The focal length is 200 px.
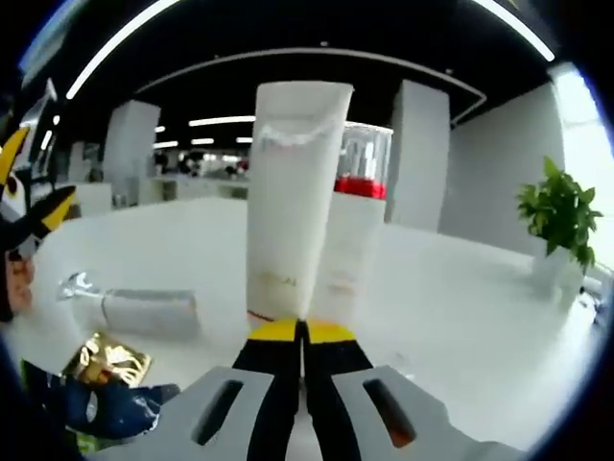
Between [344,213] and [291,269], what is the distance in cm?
5.0

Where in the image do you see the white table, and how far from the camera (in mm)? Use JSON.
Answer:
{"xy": [460, 307], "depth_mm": 215}

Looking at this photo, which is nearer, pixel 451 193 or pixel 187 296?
pixel 187 296

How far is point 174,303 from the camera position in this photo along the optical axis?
0.124 meters

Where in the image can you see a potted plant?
[559, 216]

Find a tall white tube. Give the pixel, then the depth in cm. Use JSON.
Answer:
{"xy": [293, 192], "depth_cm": 10.9}

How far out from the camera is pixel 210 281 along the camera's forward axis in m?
0.225

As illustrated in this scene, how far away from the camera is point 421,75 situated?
68.62 inches

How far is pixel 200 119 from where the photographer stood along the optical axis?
3486mm

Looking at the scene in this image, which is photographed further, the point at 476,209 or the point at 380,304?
the point at 476,209

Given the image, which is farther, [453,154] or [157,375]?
[453,154]

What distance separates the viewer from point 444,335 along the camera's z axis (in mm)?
160

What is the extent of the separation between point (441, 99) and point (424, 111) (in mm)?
446

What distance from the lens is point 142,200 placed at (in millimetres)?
2675

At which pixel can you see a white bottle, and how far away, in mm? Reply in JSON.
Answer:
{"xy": [357, 226], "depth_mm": 130}

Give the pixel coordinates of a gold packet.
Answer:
(106, 362)

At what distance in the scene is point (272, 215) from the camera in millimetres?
113

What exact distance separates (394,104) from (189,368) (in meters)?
3.492

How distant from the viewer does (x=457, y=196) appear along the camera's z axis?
2421 mm

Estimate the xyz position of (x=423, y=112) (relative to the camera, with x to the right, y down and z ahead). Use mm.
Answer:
(1647, -1627, 2108)

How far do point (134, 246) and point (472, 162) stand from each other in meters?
3.349

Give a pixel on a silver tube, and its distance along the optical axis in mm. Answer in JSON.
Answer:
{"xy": [144, 310], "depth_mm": 110}

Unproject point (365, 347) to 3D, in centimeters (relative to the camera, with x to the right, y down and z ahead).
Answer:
(5.3, 10.2, 15.2)
